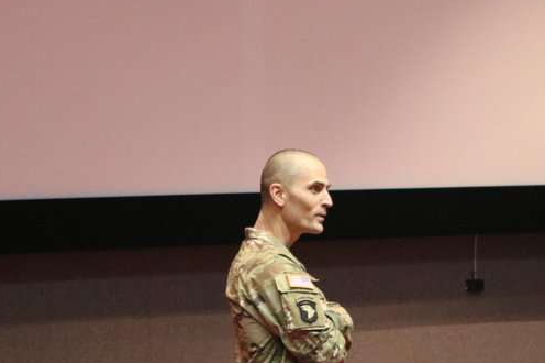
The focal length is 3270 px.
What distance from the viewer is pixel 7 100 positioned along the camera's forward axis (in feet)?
35.2

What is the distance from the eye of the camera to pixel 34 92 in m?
10.8

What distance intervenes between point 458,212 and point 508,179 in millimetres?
391

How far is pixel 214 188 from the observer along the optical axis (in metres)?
11.5

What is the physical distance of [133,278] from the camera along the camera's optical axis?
11.6 m

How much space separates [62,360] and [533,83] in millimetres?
2499

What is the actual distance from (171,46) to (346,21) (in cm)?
91

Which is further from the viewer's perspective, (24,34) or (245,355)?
(24,34)

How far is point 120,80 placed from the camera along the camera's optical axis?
1110 centimetres

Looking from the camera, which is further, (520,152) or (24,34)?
(520,152)

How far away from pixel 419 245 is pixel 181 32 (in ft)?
5.70

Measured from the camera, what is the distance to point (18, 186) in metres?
10.8

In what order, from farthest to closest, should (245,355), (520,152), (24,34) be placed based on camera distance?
(520,152) → (24,34) → (245,355)

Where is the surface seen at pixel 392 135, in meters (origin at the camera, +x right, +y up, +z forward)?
(0.45, 0.17, 12.12)

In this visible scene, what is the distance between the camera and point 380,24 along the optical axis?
39.6ft

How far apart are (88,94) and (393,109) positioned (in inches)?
61.5

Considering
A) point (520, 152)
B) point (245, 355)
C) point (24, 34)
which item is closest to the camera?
point (245, 355)

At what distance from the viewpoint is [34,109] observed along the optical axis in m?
10.8

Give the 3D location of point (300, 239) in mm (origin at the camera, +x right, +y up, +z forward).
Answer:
(104, -213, 12089)

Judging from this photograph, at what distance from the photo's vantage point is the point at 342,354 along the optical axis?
8696mm

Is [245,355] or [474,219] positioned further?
[474,219]

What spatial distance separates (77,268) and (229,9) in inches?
41.5

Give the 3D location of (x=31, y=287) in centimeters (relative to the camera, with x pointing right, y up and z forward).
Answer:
(-82, -36, 1120)
